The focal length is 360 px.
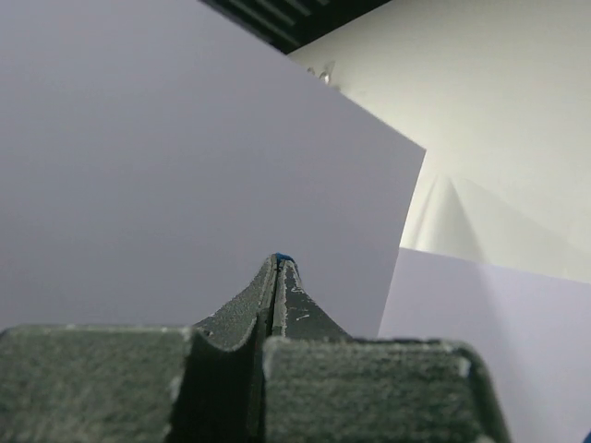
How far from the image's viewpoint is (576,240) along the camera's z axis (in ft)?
2.73

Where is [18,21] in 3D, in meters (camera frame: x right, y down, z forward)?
(-0.458, -0.336, 0.595)

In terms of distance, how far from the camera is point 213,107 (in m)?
0.78

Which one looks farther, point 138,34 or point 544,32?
point 544,32

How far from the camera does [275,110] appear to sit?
0.86 metres

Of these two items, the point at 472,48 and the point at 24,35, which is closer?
the point at 24,35

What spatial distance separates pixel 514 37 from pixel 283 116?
82.5 cm

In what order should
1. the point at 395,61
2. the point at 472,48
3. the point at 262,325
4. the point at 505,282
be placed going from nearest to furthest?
1. the point at 262,325
2. the point at 505,282
3. the point at 472,48
4. the point at 395,61

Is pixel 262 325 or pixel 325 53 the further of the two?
pixel 325 53

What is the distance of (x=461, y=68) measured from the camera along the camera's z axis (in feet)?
4.11

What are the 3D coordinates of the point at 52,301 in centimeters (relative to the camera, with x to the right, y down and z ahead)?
(-43.5, 13.9, 64.3)

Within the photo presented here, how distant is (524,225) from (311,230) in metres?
0.56

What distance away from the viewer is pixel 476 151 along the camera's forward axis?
3.641 ft

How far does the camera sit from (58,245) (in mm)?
641

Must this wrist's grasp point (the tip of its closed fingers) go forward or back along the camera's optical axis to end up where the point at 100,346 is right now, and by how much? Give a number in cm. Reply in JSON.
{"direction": "back", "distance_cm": 11.6}

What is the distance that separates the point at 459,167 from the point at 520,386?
645mm

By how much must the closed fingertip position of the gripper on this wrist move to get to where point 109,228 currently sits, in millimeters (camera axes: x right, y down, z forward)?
(-347, -9, 536)

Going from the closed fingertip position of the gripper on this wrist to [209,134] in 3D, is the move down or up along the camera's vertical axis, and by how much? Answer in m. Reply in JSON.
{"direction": "up", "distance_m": 0.212}

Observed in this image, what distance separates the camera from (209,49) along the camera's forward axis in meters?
0.77

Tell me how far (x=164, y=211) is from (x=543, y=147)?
3.184ft

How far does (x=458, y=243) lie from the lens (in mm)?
1069

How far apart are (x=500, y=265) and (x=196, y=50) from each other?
91.2cm

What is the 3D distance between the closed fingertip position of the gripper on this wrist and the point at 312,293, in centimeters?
84.1

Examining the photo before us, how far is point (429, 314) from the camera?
1.01 m

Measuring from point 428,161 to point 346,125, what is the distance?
42.0 centimetres

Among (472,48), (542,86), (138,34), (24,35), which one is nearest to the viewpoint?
(24,35)

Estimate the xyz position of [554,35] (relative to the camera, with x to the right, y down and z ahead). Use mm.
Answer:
(741, -537, 1019)
